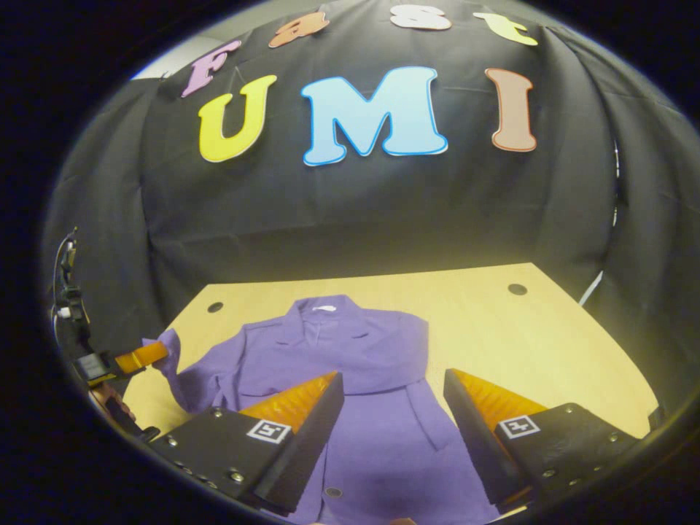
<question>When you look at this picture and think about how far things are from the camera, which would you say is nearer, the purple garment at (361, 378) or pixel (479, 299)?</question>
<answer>The purple garment at (361, 378).</answer>
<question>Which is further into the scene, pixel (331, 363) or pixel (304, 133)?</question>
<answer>Pixel (304, 133).</answer>
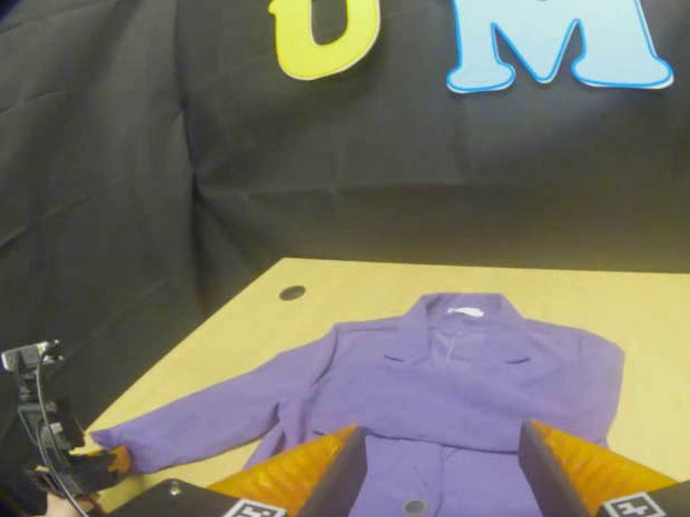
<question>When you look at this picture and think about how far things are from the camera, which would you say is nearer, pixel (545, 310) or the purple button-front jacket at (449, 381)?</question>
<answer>The purple button-front jacket at (449, 381).</answer>
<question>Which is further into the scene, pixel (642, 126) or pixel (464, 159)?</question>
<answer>Pixel (464, 159).</answer>
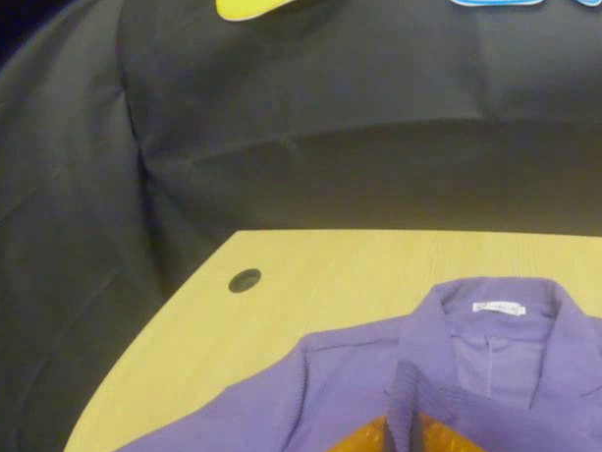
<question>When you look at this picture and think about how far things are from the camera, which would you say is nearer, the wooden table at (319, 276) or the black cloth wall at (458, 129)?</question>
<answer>The black cloth wall.</answer>
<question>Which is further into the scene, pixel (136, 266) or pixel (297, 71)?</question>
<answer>Pixel (136, 266).</answer>
